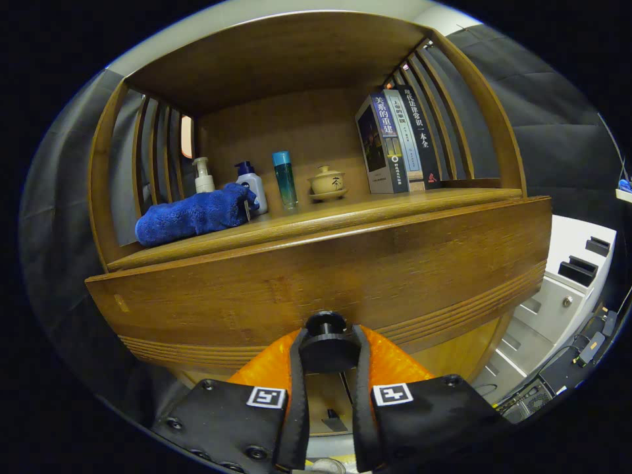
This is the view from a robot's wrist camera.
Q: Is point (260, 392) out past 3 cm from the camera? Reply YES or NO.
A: YES.
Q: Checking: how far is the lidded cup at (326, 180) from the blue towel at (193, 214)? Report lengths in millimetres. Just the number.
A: 279
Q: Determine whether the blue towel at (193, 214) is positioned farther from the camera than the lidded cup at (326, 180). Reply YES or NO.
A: NO.
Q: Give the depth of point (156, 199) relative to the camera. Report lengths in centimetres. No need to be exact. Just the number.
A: 30
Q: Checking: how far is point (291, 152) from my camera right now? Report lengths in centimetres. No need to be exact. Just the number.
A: 49
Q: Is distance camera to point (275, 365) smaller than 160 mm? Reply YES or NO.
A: YES.
